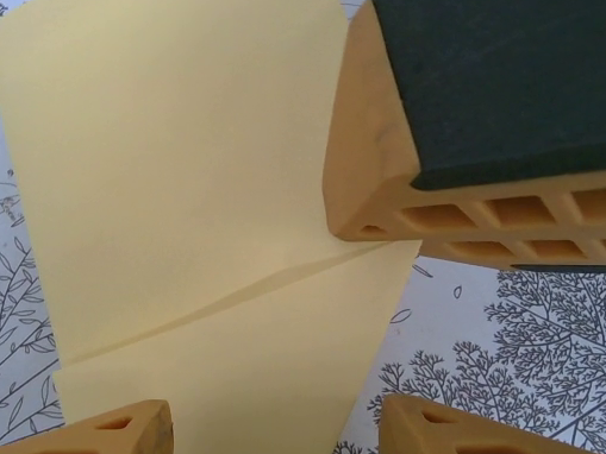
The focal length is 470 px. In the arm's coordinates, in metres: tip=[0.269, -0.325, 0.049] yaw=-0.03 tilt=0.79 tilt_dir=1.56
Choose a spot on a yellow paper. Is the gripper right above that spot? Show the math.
Yellow paper: at (260, 379)
Spot straight below the gripper: (278, 419)
Offset right in the picture ≈ -0.004 m
Offset up in the picture ≈ 0.010 m
Picture right, in the arm's axes = (cos(yaw), sin(yaw)) = (cos(-0.03), sin(-0.03)) = (1.000, -0.030)
Picture up, in the arm's axes = (-sin(yaw), cos(yaw)) = (0.030, 1.000)
Move = offset right × picture right + offset up × picture up = -0.004 × (1.000, -0.030) + 0.010 × (0.030, 1.000) = (-0.004, 0.010) m
Target = tip + move = (0.269, -0.325) + (-0.004, 0.010) = (0.265, -0.315) m
Distance to move = √((-0.004)² + 0.010²) = 0.011 m
Lined up (within 0.02 m)? 0.011 < 0.02, so yes
